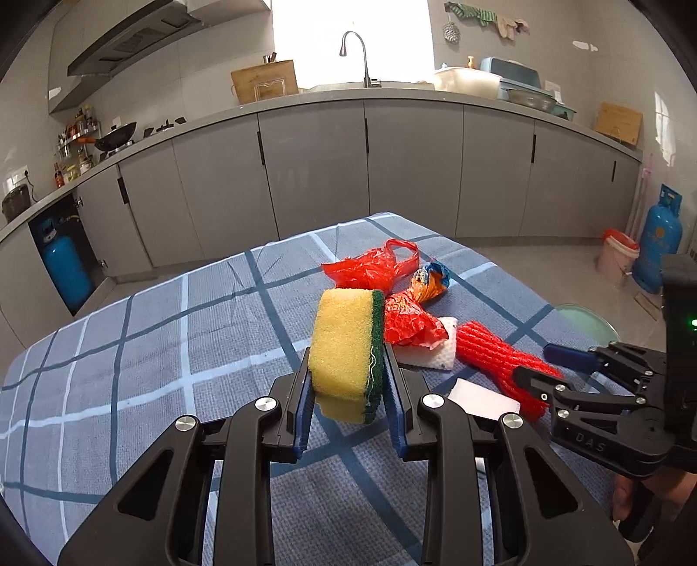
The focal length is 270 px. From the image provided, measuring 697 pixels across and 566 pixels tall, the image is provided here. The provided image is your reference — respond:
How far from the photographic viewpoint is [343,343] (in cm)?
10.3

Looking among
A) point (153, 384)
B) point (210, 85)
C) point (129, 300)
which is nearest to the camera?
point (153, 384)

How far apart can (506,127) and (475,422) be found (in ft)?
4.325

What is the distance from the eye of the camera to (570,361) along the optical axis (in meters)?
0.156

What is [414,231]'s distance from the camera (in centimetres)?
41.3

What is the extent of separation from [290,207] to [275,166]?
19.9 cm

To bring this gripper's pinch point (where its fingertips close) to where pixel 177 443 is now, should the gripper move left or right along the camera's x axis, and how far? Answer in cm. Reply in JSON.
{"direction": "left", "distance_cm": 4.5}

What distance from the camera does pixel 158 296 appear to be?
0.320m

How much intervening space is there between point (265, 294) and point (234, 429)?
0.252 meters

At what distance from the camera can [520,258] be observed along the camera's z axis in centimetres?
119.6

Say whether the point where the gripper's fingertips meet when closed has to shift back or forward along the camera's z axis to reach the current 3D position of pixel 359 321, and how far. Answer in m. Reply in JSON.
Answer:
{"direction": "back", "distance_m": 0.022}

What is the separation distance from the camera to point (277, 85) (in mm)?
1106

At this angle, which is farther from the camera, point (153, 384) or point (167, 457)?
point (153, 384)

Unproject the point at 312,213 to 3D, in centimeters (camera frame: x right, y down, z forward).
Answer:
(-14.3, -31.9, 115.8)

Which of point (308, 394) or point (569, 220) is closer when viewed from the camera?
point (308, 394)

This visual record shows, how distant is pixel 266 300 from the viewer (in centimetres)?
29.7

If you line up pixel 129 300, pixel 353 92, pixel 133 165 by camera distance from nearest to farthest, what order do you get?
pixel 129 300
pixel 353 92
pixel 133 165

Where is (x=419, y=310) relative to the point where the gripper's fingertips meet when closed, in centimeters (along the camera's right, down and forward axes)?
(5.6, -1.6, 6.5)

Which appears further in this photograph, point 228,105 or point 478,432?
point 228,105

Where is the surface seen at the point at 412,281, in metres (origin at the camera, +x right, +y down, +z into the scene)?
(0.067, -0.004, 0.261)

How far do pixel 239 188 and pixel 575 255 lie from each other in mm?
1889

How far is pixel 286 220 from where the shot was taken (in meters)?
1.172

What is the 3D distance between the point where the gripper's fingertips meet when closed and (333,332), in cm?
2.9

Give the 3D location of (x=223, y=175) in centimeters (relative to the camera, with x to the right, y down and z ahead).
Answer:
(-53.3, -48.1, 102.0)

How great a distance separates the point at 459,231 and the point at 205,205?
1230 millimetres

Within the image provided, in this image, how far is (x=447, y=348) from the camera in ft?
0.668

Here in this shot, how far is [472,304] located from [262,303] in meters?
0.233
